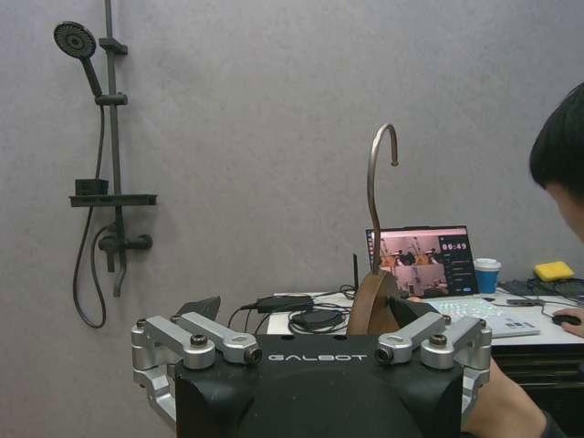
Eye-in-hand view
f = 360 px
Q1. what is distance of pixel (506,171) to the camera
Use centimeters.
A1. Looks like 134.6 cm.

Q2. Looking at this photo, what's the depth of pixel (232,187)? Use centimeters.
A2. Somewhere near 136.3 cm.

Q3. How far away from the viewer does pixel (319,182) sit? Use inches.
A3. The camera is 53.4 in from pixel (319,182).

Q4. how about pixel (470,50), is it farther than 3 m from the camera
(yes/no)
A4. no

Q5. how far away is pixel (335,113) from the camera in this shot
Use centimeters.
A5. The depth is 133.7 cm.

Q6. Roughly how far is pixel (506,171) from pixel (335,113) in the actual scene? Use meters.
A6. Best guess: 0.686 m.

